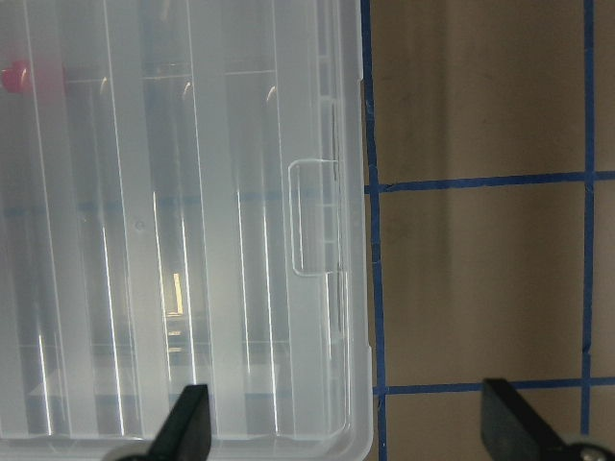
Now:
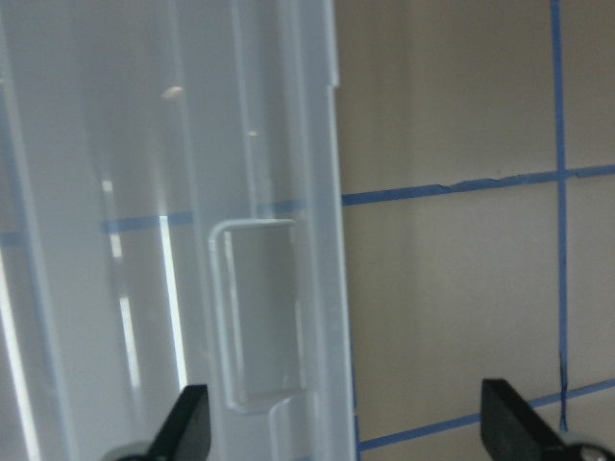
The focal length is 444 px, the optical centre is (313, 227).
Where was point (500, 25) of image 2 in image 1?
out of view
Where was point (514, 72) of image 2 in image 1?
out of view
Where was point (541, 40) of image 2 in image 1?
out of view
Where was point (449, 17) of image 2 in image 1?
out of view
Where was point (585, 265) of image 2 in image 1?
out of view
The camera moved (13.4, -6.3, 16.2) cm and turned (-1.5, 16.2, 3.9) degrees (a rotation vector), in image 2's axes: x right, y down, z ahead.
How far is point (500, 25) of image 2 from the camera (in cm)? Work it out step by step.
Same point in image 1: out of view, so can't triangulate
Estimated depth ≈ 40.8 cm
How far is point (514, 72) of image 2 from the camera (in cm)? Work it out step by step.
Same point in image 1: out of view, so can't triangulate
Estimated depth ≈ 41.8 cm
